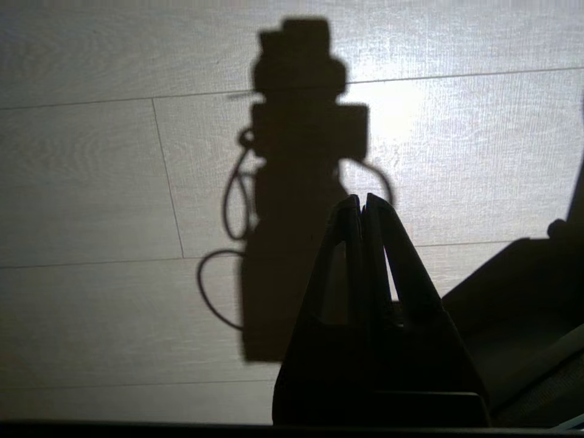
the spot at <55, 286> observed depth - 56.4 centimetres
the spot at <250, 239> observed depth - 50.4 centimetres
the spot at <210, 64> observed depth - 44.1 centimetres
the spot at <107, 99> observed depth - 46.8 centimetres
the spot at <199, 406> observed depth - 60.9 centimetres
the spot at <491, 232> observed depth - 46.4 centimetres
